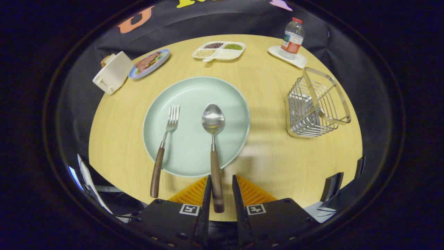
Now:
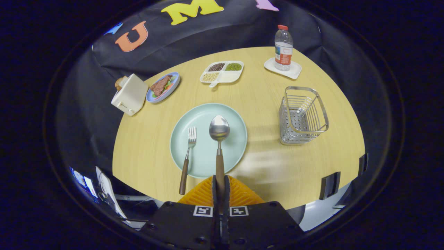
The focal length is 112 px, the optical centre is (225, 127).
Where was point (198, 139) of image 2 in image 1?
[180, 122]
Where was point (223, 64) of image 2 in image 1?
[222, 44]
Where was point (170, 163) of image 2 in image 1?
[143, 151]
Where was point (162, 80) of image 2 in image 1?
[150, 56]
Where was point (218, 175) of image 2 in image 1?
[215, 181]
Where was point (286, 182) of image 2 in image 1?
[292, 183]
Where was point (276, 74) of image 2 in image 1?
[281, 60]
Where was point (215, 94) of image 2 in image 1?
[209, 70]
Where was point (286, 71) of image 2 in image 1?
[291, 59]
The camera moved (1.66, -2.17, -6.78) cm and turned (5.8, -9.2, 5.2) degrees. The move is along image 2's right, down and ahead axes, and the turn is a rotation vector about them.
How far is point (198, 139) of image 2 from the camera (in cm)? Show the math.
Same point in image 1: (180, 122)
Lens distortion: small
With the camera's turn undone = (180, 122) rotated by (-5.8, 9.2, -5.2) degrees = (200, 136)
Shift in y = 136 - 139 = -3 px, too small to triangulate
Depth by eye: about 27.4 cm
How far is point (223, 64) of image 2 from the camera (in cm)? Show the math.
Same point in image 1: (222, 44)
Lens distortion: too large to triangulate
Depth by eye: about 40.4 cm
